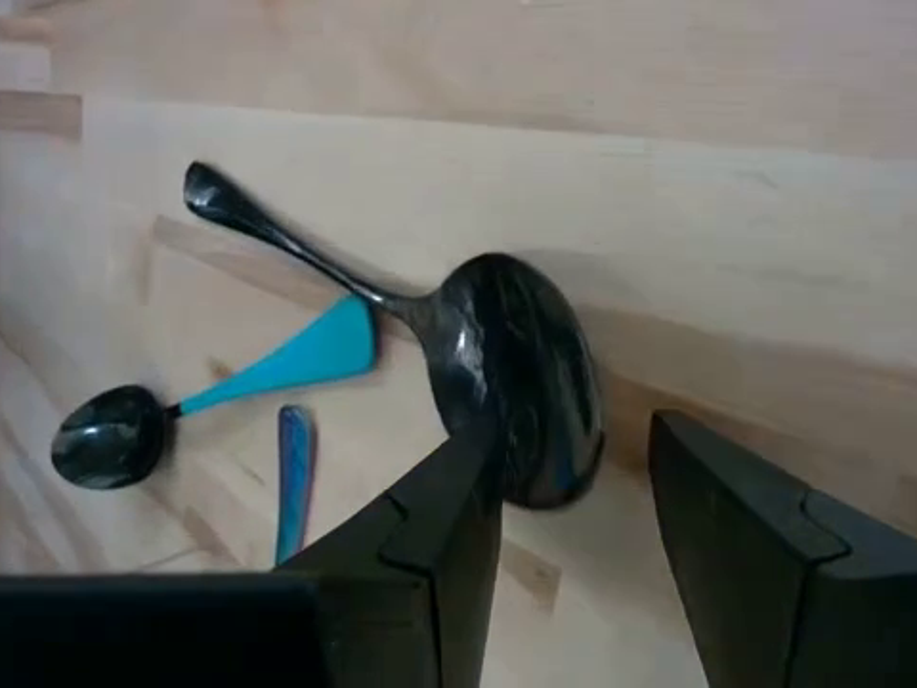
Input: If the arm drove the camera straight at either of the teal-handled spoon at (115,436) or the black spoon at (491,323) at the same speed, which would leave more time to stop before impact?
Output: the teal-handled spoon
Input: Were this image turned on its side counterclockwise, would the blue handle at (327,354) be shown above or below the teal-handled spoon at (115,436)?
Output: above
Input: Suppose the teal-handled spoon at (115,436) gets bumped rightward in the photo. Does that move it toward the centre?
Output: yes
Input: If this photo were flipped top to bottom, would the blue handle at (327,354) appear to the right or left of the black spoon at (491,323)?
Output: left
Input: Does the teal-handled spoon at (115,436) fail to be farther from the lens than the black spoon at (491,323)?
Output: no
